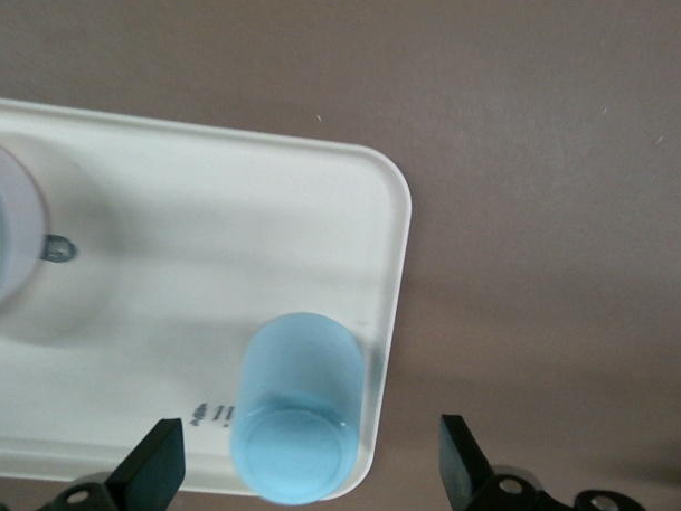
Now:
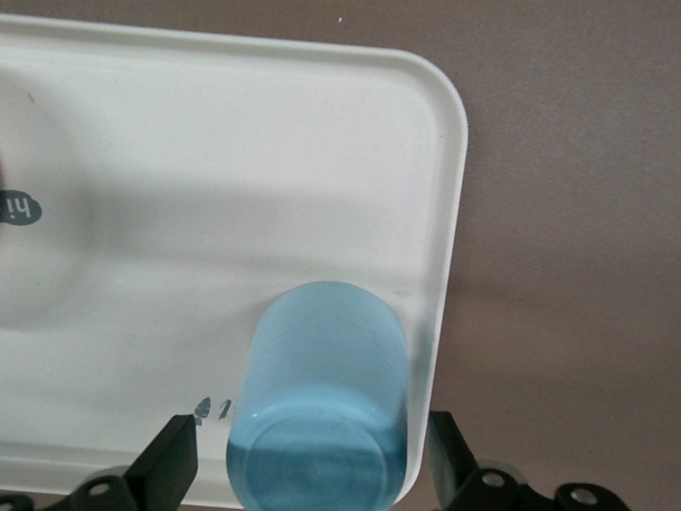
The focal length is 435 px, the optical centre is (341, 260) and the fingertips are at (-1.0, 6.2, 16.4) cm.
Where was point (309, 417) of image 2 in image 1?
[290, 416]
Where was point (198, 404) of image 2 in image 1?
[196, 408]
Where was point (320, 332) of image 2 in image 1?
[298, 353]
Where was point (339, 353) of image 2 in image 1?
[312, 370]
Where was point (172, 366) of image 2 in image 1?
[177, 377]
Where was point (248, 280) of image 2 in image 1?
[242, 309]
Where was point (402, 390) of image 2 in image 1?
[359, 398]
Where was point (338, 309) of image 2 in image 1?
[312, 335]
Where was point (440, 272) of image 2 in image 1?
[389, 308]
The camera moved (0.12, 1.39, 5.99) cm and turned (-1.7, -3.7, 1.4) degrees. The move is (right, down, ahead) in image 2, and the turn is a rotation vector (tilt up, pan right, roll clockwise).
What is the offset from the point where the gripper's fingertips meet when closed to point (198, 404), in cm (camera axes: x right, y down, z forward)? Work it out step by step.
Same point in image 1: (196, 408)
Lens distortion: small
Without the rotation = (196, 408) rotated by (1.7, 3.7, -1.4) degrees = (231, 394)
Parallax in x = 231 - 198 = 33 px
Pixels from centre = 231 - 341 = -110 px
Depth = (focal length * move right - pixels from centre * move ahead) / parallax = (435 * 0.12 - (-110) * 5.99) / 33 = (52.2 - (-658.9)) / 33 = 711.1 / 33 = 21.5 cm
Right of the camera = (x - centre x) * depth / focal length = (198 - 341) * 21.5 / 435 = -7.1 cm
Down from the camera = (y - centre y) * depth / focal length = (404 - 260) * 21.5 / 435 = 7.1 cm
Offset = (right, down, depth) - fingertips = (-7.1, 7.1, 21.5) - (-1.0, 6.2, 16.4) = (-6.1, 0.9, 5.1) cm
Is that point where the fingertips would close? no
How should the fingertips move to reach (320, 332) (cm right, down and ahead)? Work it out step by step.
Same point in image 1: (298, 353)
Lens distortion: small
Without the rotation = (298, 353) rotated by (1.7, 3.7, -1.4) degrees = (328, 340)
Parallax in x = 328 - 320 = 8 px, too small to triangulate
Estimated depth: about 16.0 cm
Right of the camera = (x - centre x) * depth / focal length = (320 - 341) * 16.0 / 435 = -0.8 cm
Down from the camera = (y - centre y) * depth / focal length = (332 - 260) * 16.0 / 435 = 2.6 cm
Offset = (right, down, depth) - fingertips = (-0.8, 2.6, 16.0) - (-1.0, 6.2, 16.4) = (0.2, -3.6, -0.4) cm
Is that point where the fingertips would close? no
